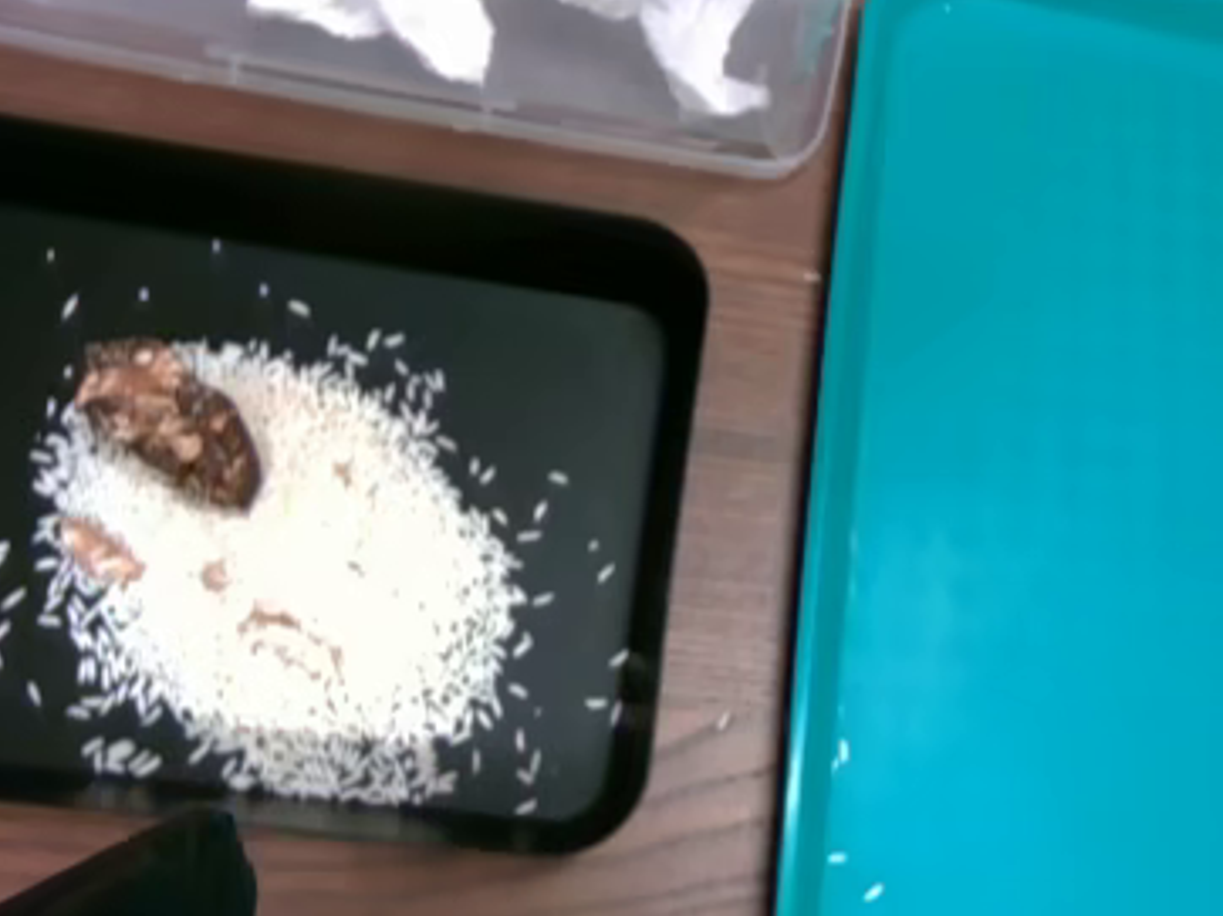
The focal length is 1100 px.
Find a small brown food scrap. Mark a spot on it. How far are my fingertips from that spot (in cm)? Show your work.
Where the fingertips would meet: pixel (770, 868), depth ≈ 9.5 cm
Small brown food scrap: pixel (157, 410), depth ≈ 30.6 cm
Forward = object depth - fingertip depth = 30.6 - 9.5 = 21.1 cm
Right of the fingertips ≈ -17.4 cm
Down from the fingertips ≈ -5.3 cm
Total distance = √(forward² + right² + down²) = √(21.1² + (-17.4)² + (-5.3)²) = 27.9 cm
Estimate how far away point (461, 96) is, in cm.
36.9
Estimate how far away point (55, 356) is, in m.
0.328
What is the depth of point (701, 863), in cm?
31.8
